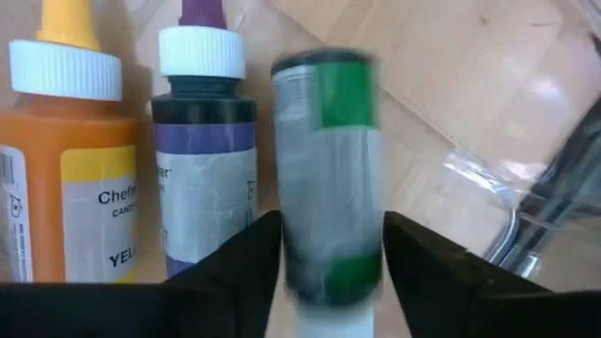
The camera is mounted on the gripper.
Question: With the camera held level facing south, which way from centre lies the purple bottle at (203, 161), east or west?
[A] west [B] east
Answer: B

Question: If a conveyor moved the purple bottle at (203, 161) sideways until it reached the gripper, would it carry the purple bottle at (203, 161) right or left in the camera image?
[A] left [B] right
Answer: B

